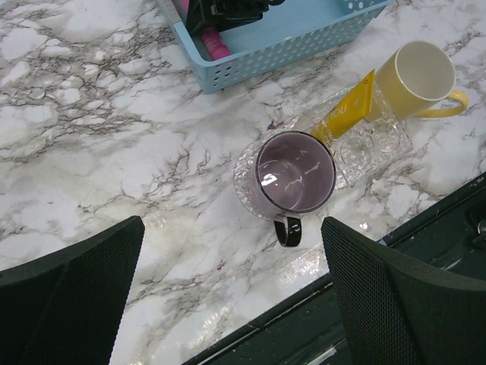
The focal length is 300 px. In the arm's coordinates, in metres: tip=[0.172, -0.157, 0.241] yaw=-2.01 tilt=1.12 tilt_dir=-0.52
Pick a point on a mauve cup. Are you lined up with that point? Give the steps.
Mauve cup: pixel (292, 172)
Spot straight below the gripper: (211, 245)
Offset right in the image ≈ 0.104 m
Offset up in the image ≈ 0.093 m
Image right, in the arm's axes = (cos(yaw), sin(yaw)) = (cos(-2.01), sin(-2.01)) = (-0.425, -0.905)
Image up, in the arm's axes = (-sin(yaw), cos(yaw)) = (0.905, -0.425)
Move = offset right × image right + offset up × image up = 0.104 × (-0.425, -0.905) + 0.093 × (0.905, -0.425) = (0.040, -0.134) m
Goal = tip + move = (0.172, -0.157) + (0.040, -0.134) = (0.212, -0.291) m
Distance to move = √(0.040² + (-0.134)²) = 0.140 m
Lined up (within 0.02 m)? 0.140 ≥ 0.02, so no
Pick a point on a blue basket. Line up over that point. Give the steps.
Blue basket: pixel (281, 30)
Spot straight below the gripper: (211, 245)
Offset right in the image ≈ 0.097 m
Offset up in the image ≈ 0.322 m
Image right, in the arm's axes = (cos(yaw), sin(yaw)) = (cos(-2.01), sin(-2.01)) = (-0.425, -0.905)
Image up, in the arm's axes = (-sin(yaw), cos(yaw)) = (0.905, -0.425)
Move = offset right × image right + offset up × image up = 0.097 × (-0.425, -0.905) + 0.322 × (0.905, -0.425) = (0.250, -0.225) m
Goal = tip + move = (0.172, -0.157) + (0.250, -0.225) = (0.422, -0.382) m
Distance to move = √(0.250² + (-0.225)²) = 0.336 m
Lined up before moving (within 0.02 m)? 0.336 ≥ 0.02, so no
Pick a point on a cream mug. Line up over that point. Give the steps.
Cream mug: pixel (418, 77)
Spot straight below the gripper: (211, 245)
Offset right in the image ≈ 0.268 m
Offset up in the image ≈ 0.218 m
Image right, in the arm's axes = (cos(yaw), sin(yaw)) = (cos(-2.01), sin(-2.01)) = (-0.425, -0.905)
Image up, in the arm's axes = (-sin(yaw), cos(yaw)) = (0.905, -0.425)
Move = offset right × image right + offset up × image up = 0.268 × (-0.425, -0.905) + 0.218 × (0.905, -0.425) = (0.083, -0.335) m
Goal = tip + move = (0.172, -0.157) + (0.083, -0.335) = (0.255, -0.492) m
Distance to move = √(0.083² + (-0.335)²) = 0.345 m
Lined up before moving (within 0.02 m)? 0.345 ≥ 0.02, so no
